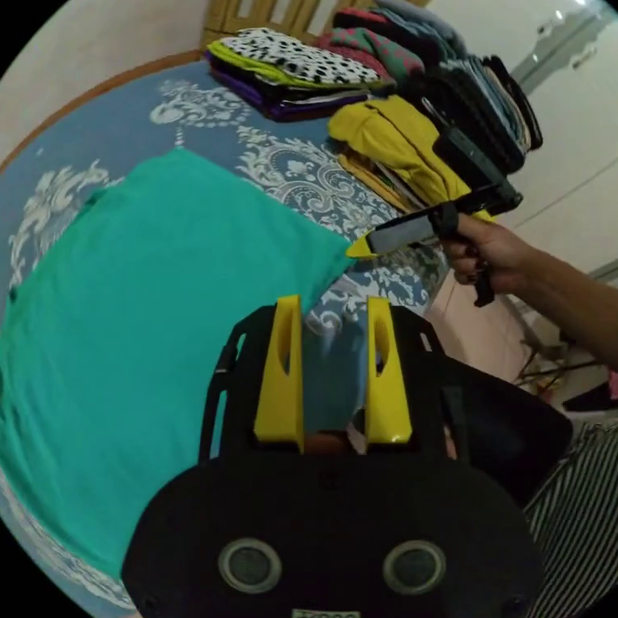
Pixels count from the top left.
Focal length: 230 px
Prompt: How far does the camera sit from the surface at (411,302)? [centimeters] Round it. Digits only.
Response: 40

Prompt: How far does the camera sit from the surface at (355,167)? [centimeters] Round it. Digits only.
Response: 46

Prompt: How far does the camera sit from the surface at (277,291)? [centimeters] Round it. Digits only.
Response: 31

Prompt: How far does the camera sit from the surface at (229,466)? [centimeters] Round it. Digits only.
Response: 5

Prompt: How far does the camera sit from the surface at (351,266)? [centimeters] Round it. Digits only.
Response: 36

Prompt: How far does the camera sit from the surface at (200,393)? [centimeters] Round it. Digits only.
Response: 24

